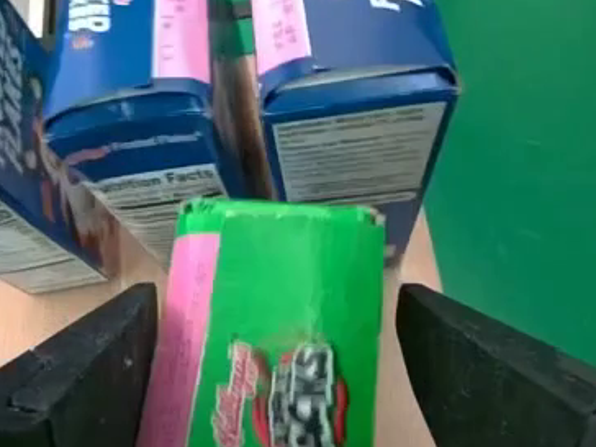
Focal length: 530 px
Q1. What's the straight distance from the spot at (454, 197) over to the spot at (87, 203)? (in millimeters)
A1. approx. 272 mm

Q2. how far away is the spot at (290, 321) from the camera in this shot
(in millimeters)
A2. approx. 87 mm

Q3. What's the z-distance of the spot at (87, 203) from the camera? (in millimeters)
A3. approx. 203 mm

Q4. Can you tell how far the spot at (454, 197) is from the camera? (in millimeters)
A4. approx. 394 mm

